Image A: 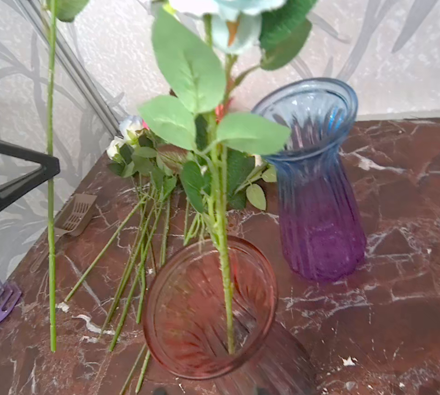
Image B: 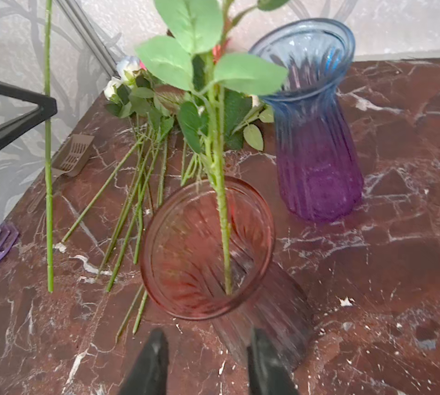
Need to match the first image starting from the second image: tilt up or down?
up
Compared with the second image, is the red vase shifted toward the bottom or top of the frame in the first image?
bottom
